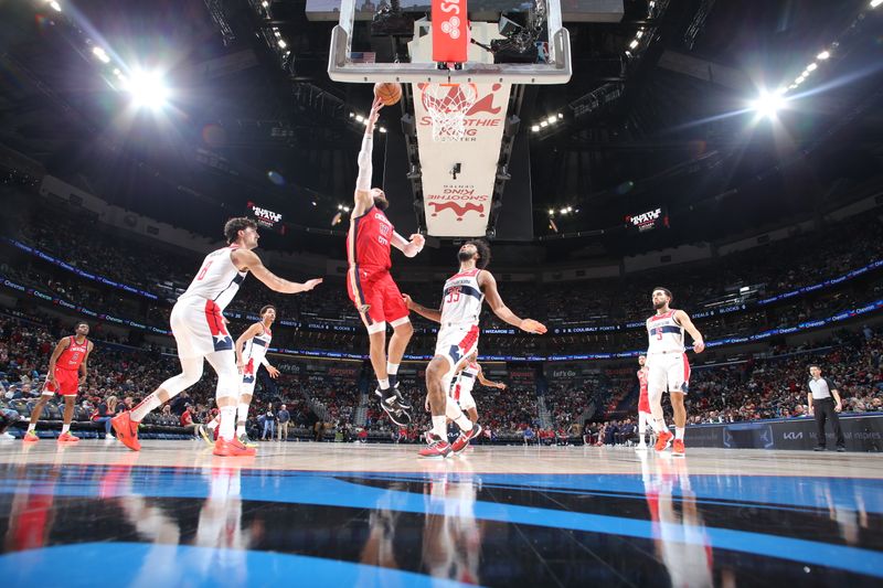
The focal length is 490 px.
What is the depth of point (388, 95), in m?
5.28
